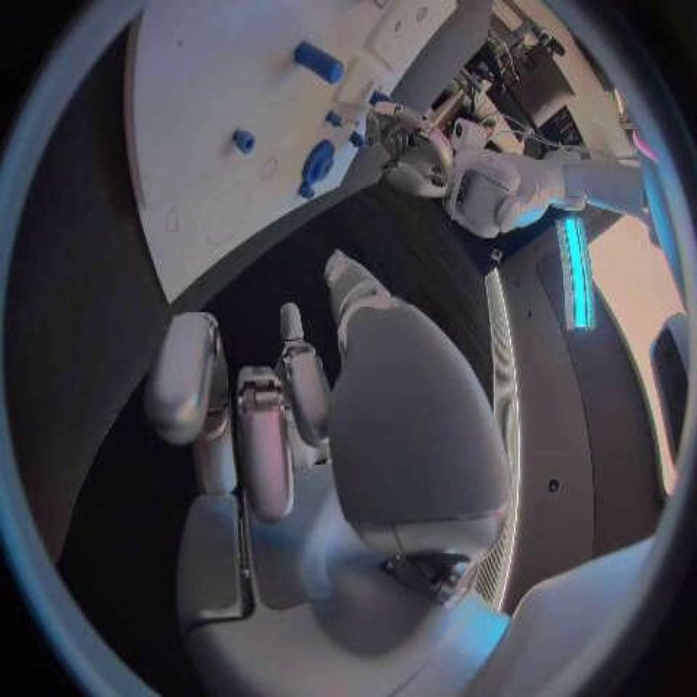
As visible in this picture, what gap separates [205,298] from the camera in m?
0.25

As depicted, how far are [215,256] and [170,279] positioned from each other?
64 millimetres

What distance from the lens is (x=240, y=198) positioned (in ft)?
0.56

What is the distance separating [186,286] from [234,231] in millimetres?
78

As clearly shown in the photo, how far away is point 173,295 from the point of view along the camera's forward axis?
0.541 feet

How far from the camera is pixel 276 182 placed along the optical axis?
0.20 meters

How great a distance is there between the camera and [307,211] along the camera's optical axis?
37.2cm

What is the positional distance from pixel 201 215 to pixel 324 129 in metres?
0.18

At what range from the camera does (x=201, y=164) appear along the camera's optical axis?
9.2 centimetres

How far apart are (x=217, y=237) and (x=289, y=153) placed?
0.378 feet

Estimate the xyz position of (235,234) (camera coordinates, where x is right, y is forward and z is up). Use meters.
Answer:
(-0.135, 0.209, 0.114)

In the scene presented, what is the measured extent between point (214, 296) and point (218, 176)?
0.592ft

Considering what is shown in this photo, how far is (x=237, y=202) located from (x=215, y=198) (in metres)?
0.04

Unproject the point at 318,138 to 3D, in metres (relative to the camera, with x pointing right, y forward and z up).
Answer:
(-0.033, 0.202, 0.223)

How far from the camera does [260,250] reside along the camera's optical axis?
32.1 cm

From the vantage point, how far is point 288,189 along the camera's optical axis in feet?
0.79

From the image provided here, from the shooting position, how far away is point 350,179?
0.44 metres

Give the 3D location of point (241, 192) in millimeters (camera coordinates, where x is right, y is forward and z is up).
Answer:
(-107, 165, 131)
